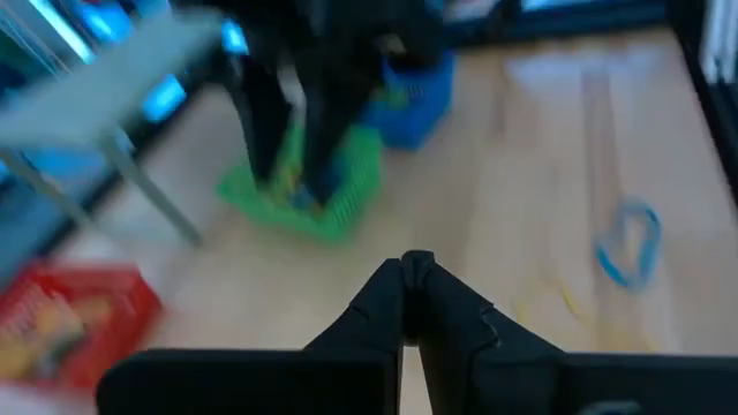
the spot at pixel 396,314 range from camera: 7 cm
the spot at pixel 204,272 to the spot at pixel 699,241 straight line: 44 cm
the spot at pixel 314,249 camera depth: 37 cm
